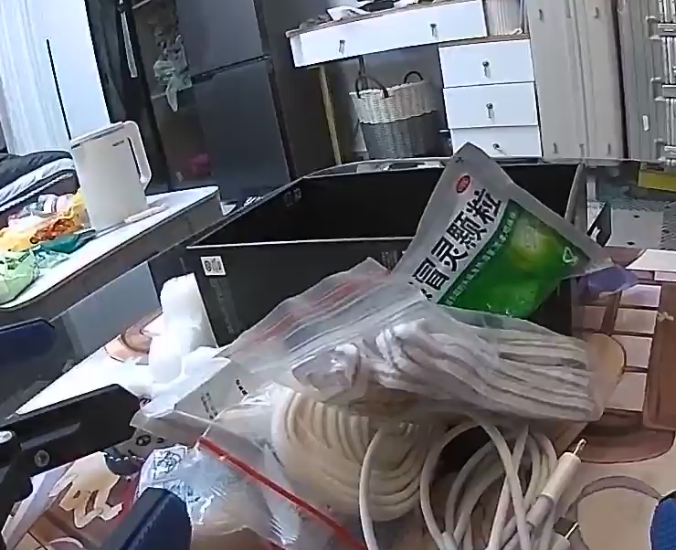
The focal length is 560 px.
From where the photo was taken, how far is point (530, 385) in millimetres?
153

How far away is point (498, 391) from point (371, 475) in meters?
0.043

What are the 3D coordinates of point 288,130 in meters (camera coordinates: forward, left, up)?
(2.406, 0.228, 0.634)

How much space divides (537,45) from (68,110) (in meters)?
2.849

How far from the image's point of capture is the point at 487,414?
0.498 ft

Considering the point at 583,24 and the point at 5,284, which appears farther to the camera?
the point at 583,24

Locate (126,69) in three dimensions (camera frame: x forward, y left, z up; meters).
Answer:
(2.879, 1.218, 1.171)

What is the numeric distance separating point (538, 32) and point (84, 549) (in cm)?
191.6

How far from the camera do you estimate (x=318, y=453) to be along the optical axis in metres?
0.156

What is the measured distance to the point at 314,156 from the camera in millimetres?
2522

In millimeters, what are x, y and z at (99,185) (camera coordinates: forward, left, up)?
(1179, 542, 211)

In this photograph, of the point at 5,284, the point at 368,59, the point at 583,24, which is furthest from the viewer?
the point at 368,59

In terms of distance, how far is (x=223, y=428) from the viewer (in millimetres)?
168

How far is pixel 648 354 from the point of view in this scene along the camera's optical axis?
22.9 centimetres

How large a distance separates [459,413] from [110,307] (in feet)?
1.227

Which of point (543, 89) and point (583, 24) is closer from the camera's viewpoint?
point (583, 24)

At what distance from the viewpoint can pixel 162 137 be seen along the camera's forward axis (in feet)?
9.769

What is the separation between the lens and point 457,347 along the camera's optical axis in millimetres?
145

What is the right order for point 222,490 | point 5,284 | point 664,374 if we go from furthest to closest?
1. point 5,284
2. point 664,374
3. point 222,490

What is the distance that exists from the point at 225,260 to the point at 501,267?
0.133 m

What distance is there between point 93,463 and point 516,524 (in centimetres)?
20.1

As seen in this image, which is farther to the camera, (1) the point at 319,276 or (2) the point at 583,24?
(2) the point at 583,24

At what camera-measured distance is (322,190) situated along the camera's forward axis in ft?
1.143
